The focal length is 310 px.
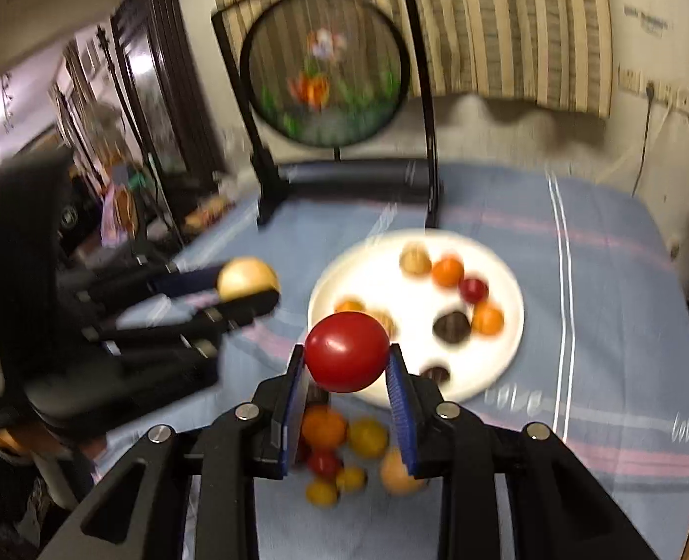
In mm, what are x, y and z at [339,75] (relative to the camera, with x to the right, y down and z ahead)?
(-9, -318, 398)

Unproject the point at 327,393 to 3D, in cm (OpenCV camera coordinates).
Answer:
(-1.9, 12.2, 31.4)

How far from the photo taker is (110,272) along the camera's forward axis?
13.8cm

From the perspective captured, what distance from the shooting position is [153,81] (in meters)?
1.12

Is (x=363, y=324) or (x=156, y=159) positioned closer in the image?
(x=363, y=324)

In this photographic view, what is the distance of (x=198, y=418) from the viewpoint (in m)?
0.32

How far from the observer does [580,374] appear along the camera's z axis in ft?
0.79

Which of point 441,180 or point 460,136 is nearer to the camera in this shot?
point 441,180

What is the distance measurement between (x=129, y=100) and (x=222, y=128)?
747 millimetres

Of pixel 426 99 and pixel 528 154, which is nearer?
pixel 426 99

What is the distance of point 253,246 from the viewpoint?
55.3 centimetres

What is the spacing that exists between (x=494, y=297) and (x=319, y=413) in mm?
240

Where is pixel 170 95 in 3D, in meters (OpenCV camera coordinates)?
(-0.881, -0.923, 1.138)

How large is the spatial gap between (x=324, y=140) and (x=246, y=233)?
0.793ft

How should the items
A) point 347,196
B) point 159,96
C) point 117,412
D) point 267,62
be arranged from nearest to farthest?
point 117,412 < point 267,62 < point 347,196 < point 159,96

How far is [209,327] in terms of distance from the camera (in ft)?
0.40

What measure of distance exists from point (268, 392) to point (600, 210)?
1.928ft

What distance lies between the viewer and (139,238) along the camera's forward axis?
1690 millimetres

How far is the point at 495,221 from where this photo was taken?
1.455 feet

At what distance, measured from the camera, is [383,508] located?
217 millimetres

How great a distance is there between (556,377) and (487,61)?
2.880ft

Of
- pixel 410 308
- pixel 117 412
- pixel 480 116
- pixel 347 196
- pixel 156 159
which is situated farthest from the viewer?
pixel 156 159

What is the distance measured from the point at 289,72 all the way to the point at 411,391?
0.51 meters
